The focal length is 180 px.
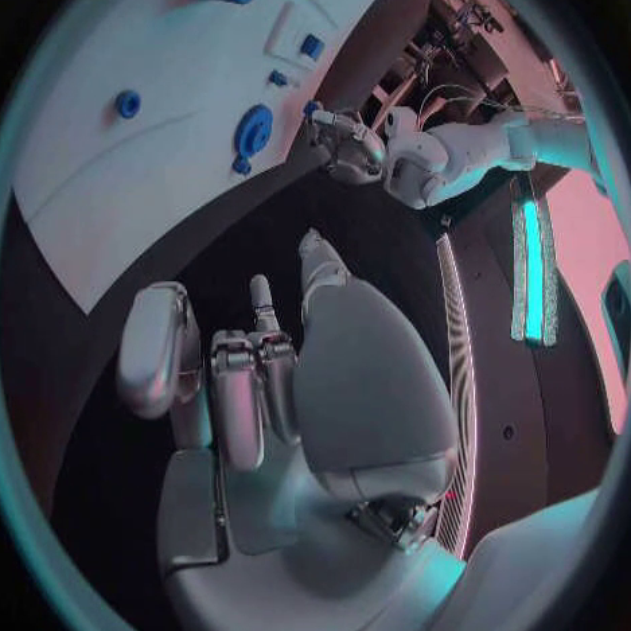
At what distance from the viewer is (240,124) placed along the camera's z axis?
0.155m

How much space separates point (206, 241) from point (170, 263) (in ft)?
0.275

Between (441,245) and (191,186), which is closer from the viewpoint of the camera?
(191,186)

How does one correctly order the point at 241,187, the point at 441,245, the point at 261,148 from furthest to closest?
the point at 441,245
the point at 241,187
the point at 261,148

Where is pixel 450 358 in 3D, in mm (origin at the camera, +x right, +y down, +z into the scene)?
(1243, 319, 1401)

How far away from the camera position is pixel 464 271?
1.749m

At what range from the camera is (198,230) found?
237 mm

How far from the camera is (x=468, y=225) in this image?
6.663ft

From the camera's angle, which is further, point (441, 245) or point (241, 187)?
point (441, 245)

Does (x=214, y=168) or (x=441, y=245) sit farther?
(x=441, y=245)

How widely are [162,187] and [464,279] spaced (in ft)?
8.111

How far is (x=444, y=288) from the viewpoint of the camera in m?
1.901

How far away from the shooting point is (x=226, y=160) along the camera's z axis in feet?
0.602

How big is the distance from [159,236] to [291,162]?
13.64 inches

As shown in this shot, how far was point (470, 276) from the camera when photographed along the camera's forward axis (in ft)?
5.383

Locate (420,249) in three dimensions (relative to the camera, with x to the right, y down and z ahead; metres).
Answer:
(1.270, -0.634, 1.938)

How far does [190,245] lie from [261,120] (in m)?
0.182

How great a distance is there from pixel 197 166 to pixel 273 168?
0.750 ft

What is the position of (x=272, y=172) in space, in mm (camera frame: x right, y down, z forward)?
(-92, -248, 342)

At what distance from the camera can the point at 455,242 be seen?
2.130 metres

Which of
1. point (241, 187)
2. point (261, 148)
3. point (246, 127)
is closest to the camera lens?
point (246, 127)

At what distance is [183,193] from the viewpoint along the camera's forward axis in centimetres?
15.2

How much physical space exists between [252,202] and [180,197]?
22.3 cm
